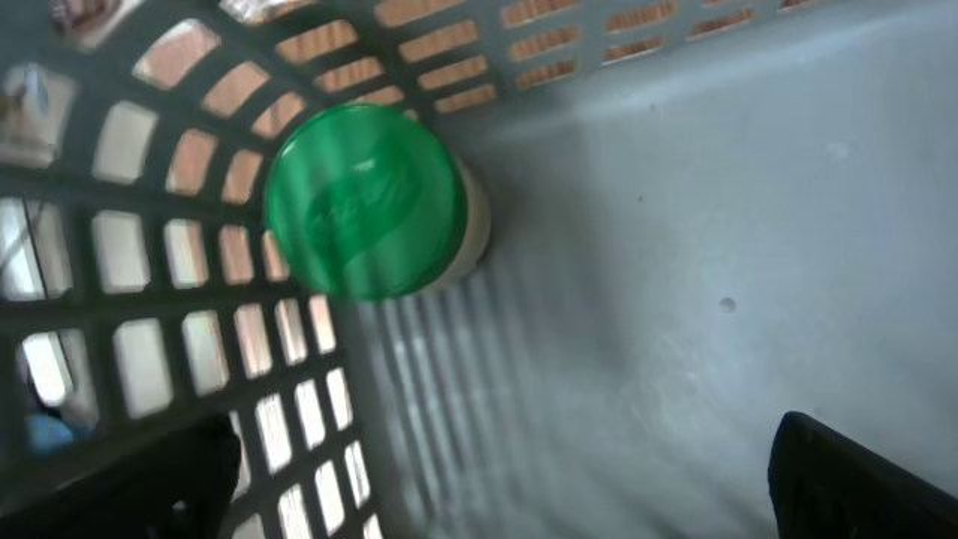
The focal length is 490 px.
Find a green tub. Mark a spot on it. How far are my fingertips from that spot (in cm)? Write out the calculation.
Where the fingertips would meet: at (475, 443), depth ~ 9.5 cm
Green tub: at (362, 202), depth ~ 15.8 cm
Forward = object depth - fingertip depth = 15.8 - 9.5 = 6.3 cm
Right of the fingertips ~ -3.7 cm
Down from the fingertips ~ -5.6 cm
Total distance = sqrt(forward**2 + right**2 + down**2) = sqrt(6.3**2 + (-3.7)**2 + (-5.6)**2) = 9.2 cm
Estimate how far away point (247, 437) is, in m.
0.169
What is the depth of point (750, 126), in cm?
21.7
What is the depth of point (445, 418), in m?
0.243
